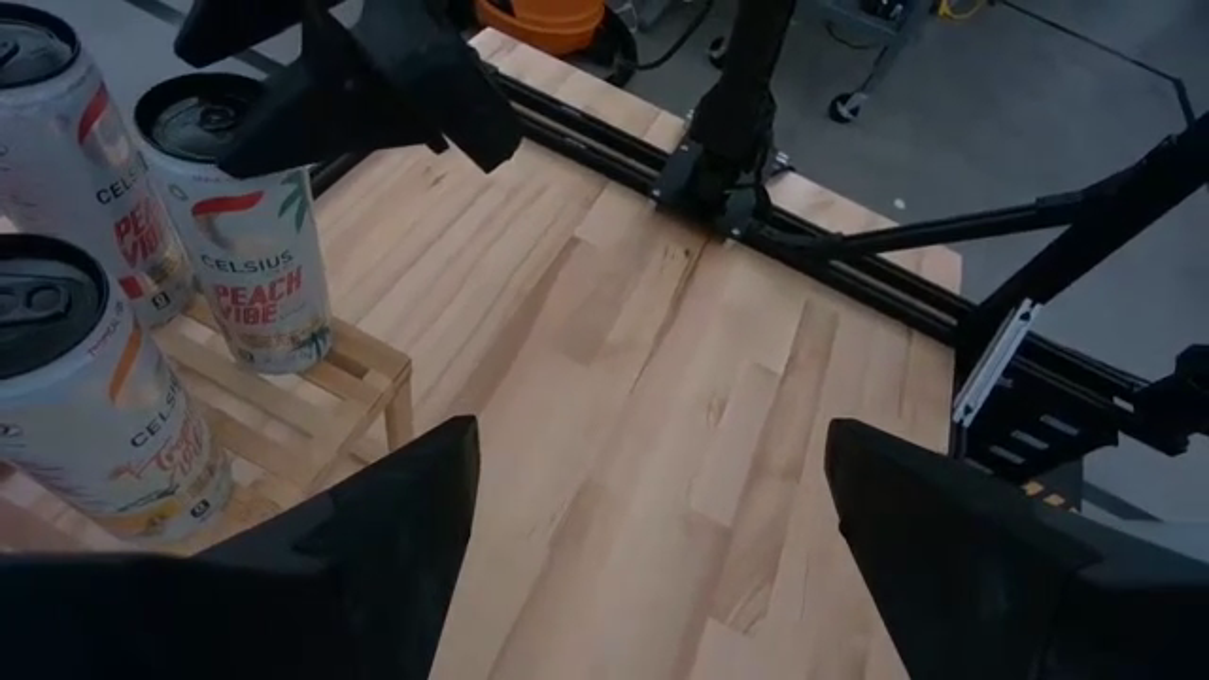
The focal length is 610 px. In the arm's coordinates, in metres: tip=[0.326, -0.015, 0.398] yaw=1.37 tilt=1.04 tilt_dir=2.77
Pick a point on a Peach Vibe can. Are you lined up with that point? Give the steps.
Peach Vibe can: pixel (242, 248)
Where the gripper would land if it went straight down: below the image
Offset right in the image ≈ -0.137 m
Offset up in the image ≈ 0.138 m
Image right, in the arm's axes = (cos(yaw), sin(yaw)) = (cos(1.37), sin(1.37)) = (0.199, 0.980)
Image up, in the arm's axes = (-sin(yaw), cos(yaw)) = (-0.980, 0.199)
Move = offset right × image right + offset up × image up = -0.137 × (0.199, 0.980) + 0.138 × (-0.980, 0.199) = (-0.163, -0.107) m
New position = tip + move = (0.326, -0.015) + (-0.163, -0.107) = (0.163, -0.122) m
Length of the move = √((-0.163)² + (-0.107)²) = 0.195 m
Lined up (within 0.02 m)? 0.195 ≥ 0.02, so no
